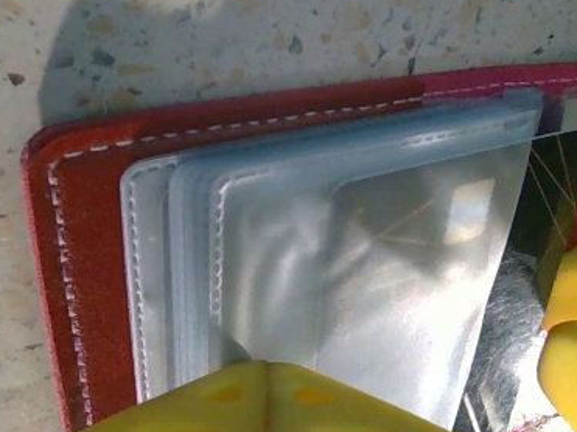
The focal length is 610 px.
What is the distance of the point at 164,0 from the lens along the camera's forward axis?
0.069 meters

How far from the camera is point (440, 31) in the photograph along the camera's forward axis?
3.59 inches

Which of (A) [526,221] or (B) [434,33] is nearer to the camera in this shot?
(B) [434,33]

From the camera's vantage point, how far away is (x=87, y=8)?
0.216ft

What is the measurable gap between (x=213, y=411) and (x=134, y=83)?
0.137 feet

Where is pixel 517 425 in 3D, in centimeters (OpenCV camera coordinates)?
(6.3, 5.8, 17.4)

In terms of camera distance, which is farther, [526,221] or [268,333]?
[526,221]

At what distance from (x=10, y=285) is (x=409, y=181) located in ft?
0.188

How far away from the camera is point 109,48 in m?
0.069

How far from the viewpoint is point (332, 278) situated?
0.089m

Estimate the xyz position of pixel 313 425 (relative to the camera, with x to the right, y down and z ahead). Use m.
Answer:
(0.003, 0.024, 0.073)

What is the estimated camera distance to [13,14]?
63 millimetres

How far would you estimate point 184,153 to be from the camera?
0.075 m

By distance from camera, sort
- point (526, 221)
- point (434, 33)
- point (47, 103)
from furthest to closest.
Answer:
1. point (526, 221)
2. point (434, 33)
3. point (47, 103)

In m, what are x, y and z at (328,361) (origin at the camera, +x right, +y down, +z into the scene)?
(0.006, 0.023, 0.098)

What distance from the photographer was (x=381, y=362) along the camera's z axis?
10.6 cm

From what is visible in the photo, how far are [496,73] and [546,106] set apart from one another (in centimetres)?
1.1

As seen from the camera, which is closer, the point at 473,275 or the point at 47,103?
the point at 47,103

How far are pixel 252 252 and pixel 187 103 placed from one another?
0.84 inches

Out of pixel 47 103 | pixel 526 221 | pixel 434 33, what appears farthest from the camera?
pixel 526 221

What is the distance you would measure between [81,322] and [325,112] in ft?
0.145

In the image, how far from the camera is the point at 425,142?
0.285ft
